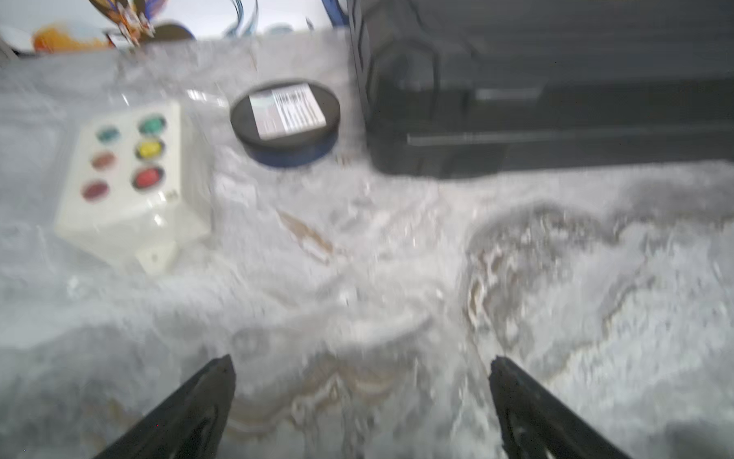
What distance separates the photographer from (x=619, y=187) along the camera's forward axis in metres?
0.20

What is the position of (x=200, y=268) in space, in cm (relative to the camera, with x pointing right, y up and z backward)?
(-9.4, -2.0, -15.4)

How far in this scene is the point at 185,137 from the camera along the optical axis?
0.16 m

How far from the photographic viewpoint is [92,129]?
15.6 cm

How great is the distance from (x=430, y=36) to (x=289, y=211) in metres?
0.13

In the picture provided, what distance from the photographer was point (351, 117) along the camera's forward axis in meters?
0.24

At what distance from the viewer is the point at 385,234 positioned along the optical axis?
17.0 centimetres

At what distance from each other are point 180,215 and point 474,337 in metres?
0.16

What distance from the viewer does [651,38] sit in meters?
0.16

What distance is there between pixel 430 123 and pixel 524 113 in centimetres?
5.1

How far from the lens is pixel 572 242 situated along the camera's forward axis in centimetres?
17.0

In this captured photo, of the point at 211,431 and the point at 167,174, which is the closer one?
the point at 211,431

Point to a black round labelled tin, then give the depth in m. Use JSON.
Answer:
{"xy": [288, 115], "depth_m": 0.199}

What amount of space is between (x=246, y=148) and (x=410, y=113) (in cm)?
12.2

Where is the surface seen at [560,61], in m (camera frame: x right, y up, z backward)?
(0.101, 0.082, -0.143)

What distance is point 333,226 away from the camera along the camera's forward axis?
6.77 inches

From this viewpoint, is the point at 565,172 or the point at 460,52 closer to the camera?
the point at 460,52
